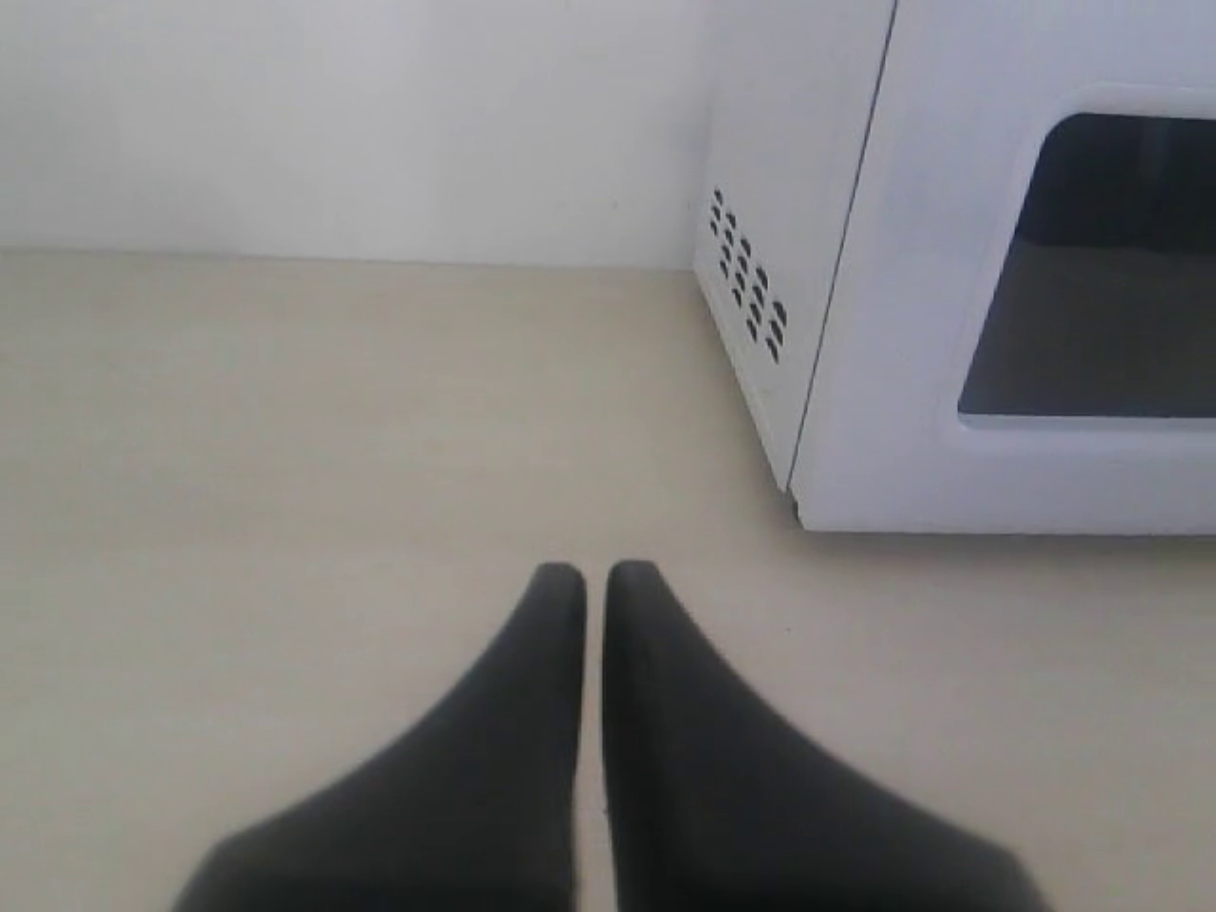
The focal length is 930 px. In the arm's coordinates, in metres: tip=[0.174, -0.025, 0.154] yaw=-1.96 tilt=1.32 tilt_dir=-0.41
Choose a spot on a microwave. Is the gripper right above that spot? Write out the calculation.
Microwave: pixel (956, 257)
Spot straight below the gripper: below the image
Error right in the image ~ 0.128 m
Error up in the image ~ 0.230 m
Image right, in the arm's axes = (cos(yaw), sin(yaw)) = (cos(-1.96), sin(-1.96)) = (-0.379, -0.925)
Image up, in the arm's axes = (-sin(yaw), cos(yaw)) = (0.925, -0.379)
Move = error right * image right + error up * image up = 0.128 * (-0.379, -0.925) + 0.230 * (0.925, -0.379) = (0.164, -0.206) m
New position = tip + move = (0.174, -0.025) + (0.164, -0.206) = (0.338, -0.231) m
Length of the move = sqrt(0.164**2 + (-0.206)**2) = 0.263 m
Lined up (within 0.02 m)? 0.263 >= 0.02, so no
